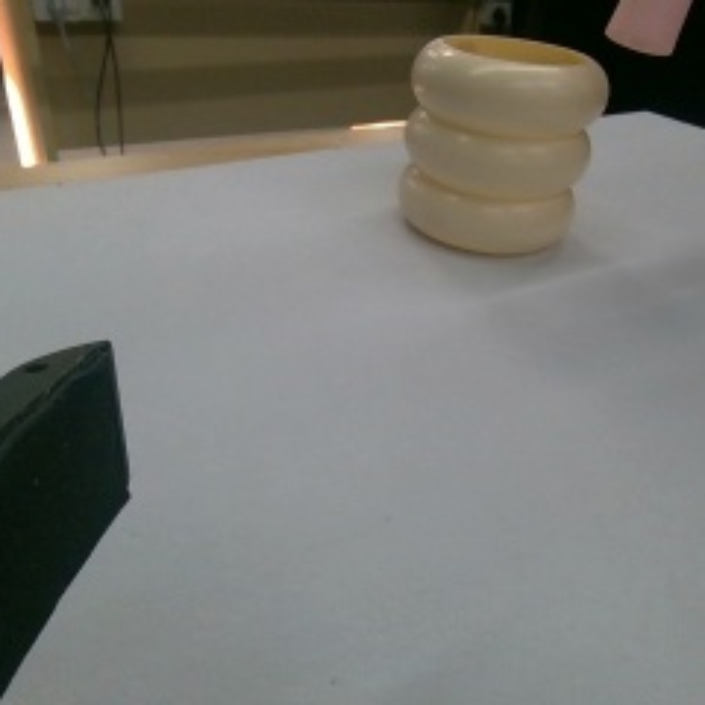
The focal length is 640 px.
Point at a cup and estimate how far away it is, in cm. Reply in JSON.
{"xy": [503, 142], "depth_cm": 31.9}
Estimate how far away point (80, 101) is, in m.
1.399
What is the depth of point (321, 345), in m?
0.270
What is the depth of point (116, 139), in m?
1.462
